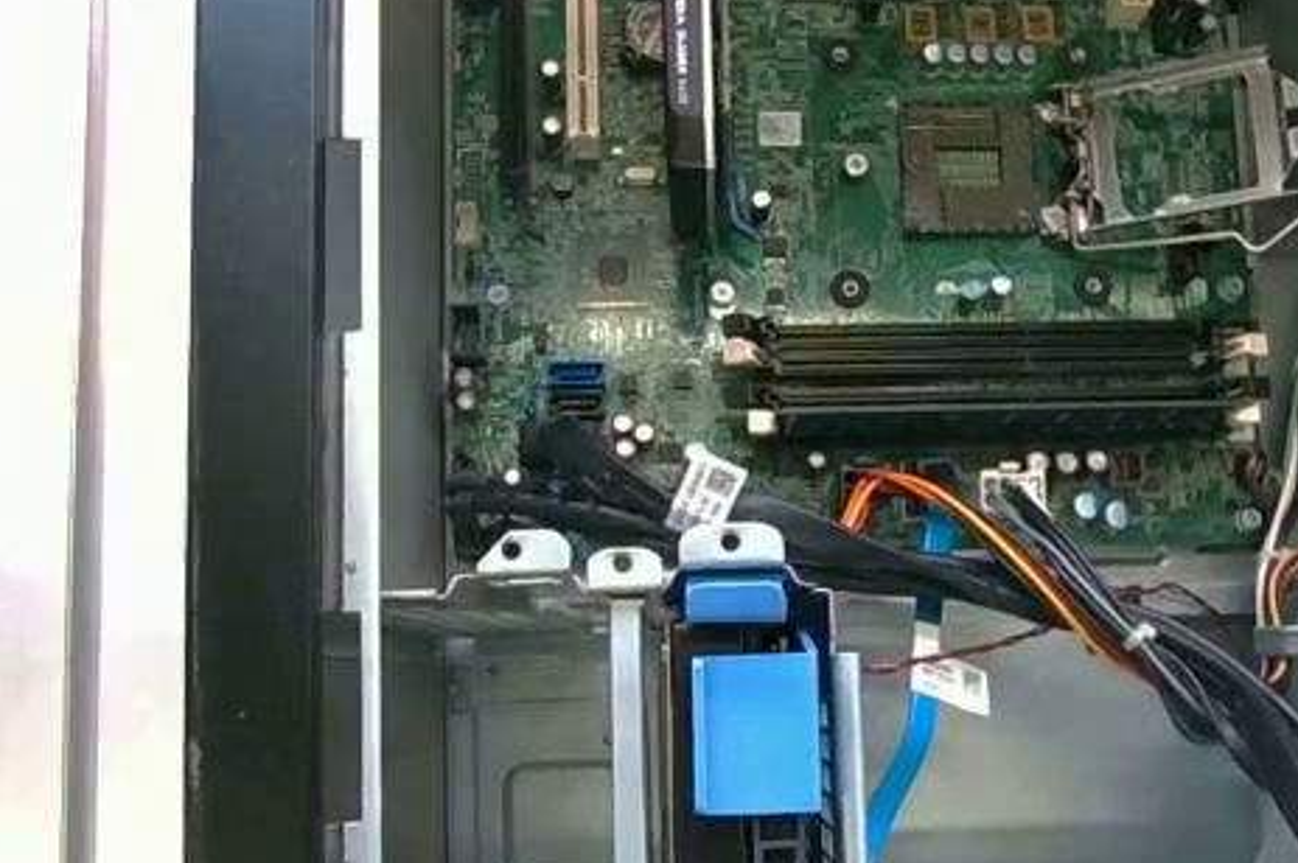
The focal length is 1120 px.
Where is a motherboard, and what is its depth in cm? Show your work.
Position in the image: (763, 158)
Edges: (452, 222), (1209, 222)
Apparent size = 1209 - 452 = 757 px
Actual size ≈ 22.6 cm
Depth = focal length * actual size / apparent size = 1120 * 22.6 / 757 = 33.4 cm
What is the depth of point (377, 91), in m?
0.180
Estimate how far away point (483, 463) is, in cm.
32.3
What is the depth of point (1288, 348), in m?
0.348
